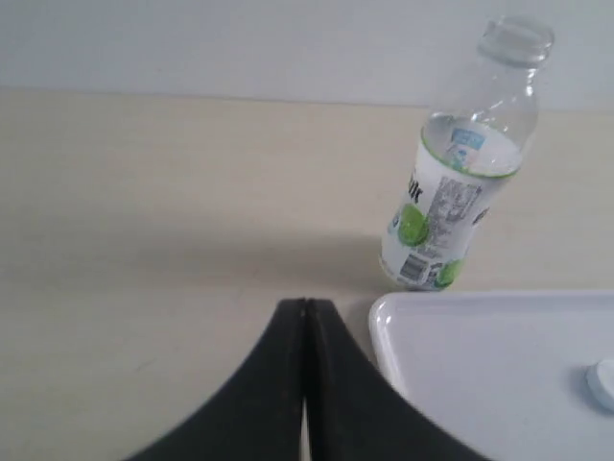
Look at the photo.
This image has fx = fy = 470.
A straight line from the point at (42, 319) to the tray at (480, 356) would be 12.6 in long.
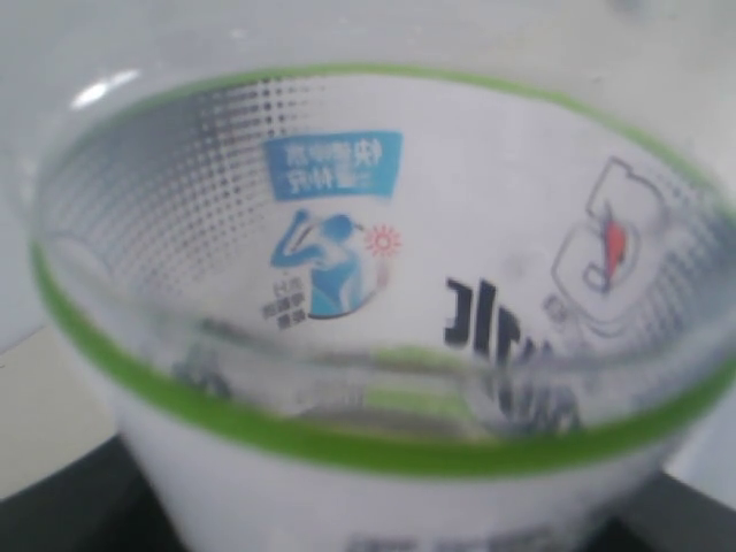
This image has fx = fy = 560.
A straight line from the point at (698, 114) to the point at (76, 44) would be 14.9 in long.
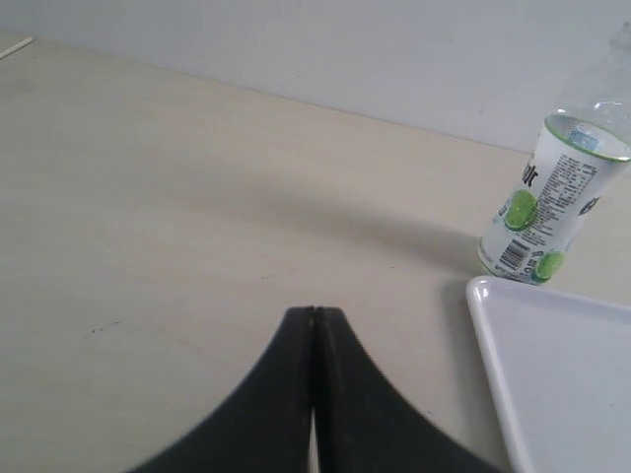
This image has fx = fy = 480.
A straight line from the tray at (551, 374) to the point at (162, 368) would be 10.7 in long.
